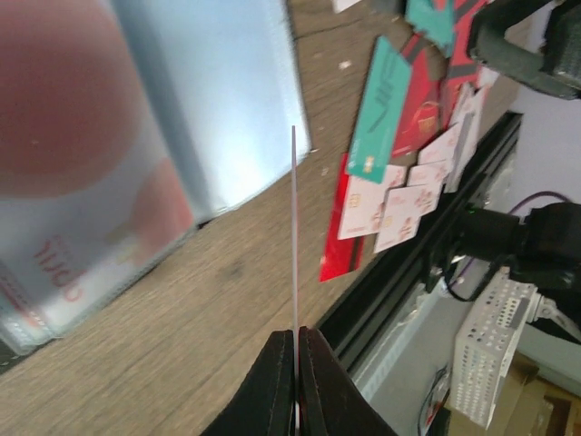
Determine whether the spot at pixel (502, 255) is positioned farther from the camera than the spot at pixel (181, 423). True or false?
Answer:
true
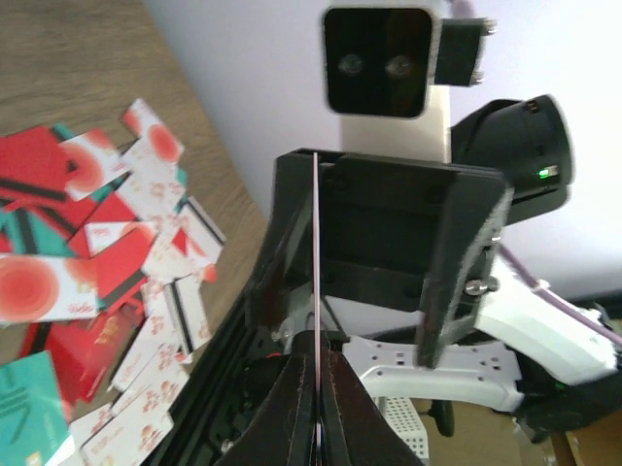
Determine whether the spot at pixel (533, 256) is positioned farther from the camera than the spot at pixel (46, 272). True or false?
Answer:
true
